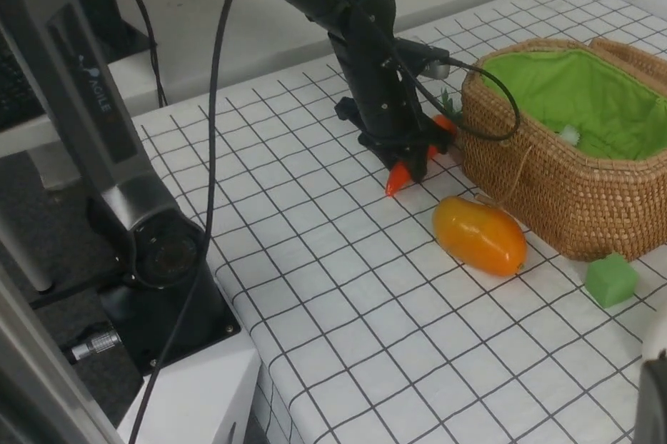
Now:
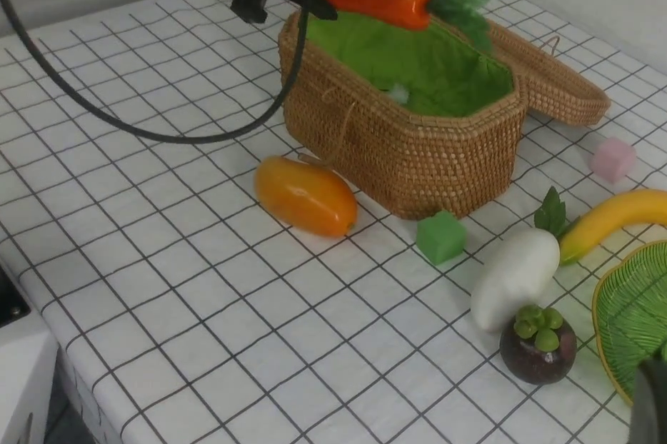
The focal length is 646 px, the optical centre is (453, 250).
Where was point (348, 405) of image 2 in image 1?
[517, 442]
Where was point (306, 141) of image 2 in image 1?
[480, 182]
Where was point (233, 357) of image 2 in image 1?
[411, 385]
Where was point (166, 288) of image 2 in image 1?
[355, 315]
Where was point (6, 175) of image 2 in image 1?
[225, 209]
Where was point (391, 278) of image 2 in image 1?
[559, 318]
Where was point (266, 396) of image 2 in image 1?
[440, 425]
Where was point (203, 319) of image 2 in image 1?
[386, 346]
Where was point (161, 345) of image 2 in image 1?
[350, 368]
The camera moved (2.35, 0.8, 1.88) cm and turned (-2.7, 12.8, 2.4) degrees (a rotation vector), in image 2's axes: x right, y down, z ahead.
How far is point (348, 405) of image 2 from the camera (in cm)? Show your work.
Same point in image 1: (517, 442)
Lens distortion: small
Without the rotation = (517, 442) rotated by (2.7, -12.8, -2.4) degrees = (379, 410)
Disparity in x = 379 - 348 = 31 px
Pixels from centre = 379 - 453 = -74 px
Depth = (focal length × move right - pixels from centre × move ahead) / disparity = (646 × 2.35 - (-74) × 1.88) / 31 = (1518.1 - (-139.12)) / 31 = 1657.22 / 31 = 53.5 cm
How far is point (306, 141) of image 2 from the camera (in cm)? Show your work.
Same point in image 1: (480, 182)
Lens distortion: small
Without the rotation = (480, 182) rotated by (2.7, -12.8, -2.4) degrees = (330, 152)
Disparity in x = 330 - 306 = 24 px
Pixels from centre = 330 - 453 = -123 px
Depth = (focal length × move right - pixels from centre × move ahead) / disparity = (646 × 2.35 - (-123) × 1.88) / 24 = (1518.1 - (-231.24)) / 24 = 1749.34 / 24 = 72.9 cm
